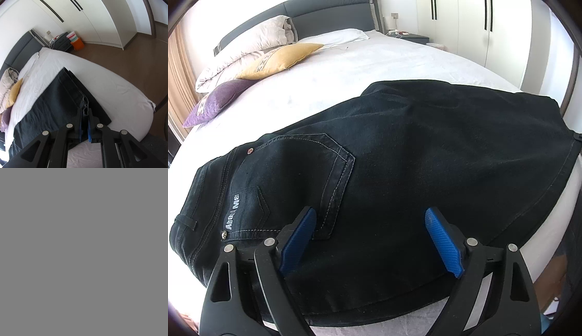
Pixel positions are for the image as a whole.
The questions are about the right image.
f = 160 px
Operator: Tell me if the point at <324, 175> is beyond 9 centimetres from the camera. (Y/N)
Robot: Y
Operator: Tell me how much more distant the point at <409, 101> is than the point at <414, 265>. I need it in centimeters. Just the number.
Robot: 8.7
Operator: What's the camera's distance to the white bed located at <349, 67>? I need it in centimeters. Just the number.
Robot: 39.4
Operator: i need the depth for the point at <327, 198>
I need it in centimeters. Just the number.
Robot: 12.3
